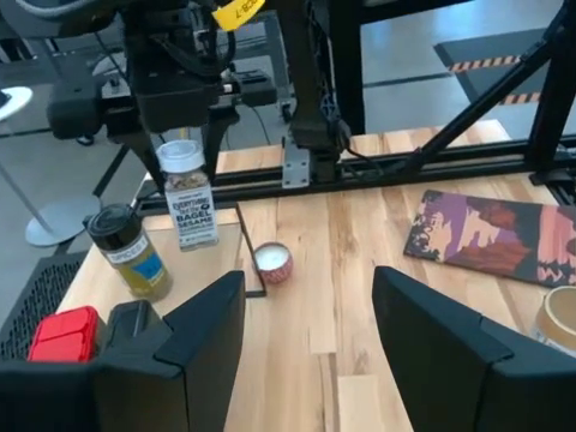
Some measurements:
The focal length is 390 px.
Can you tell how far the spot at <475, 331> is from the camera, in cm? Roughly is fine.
Around 7 cm
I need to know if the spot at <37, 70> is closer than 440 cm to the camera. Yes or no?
Yes
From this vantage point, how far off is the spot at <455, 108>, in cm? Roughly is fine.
Around 227 cm
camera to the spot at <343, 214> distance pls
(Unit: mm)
Around 688 mm
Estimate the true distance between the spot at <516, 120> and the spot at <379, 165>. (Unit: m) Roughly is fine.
Around 1.73 m
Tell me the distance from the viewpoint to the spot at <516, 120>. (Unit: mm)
Around 2074 mm
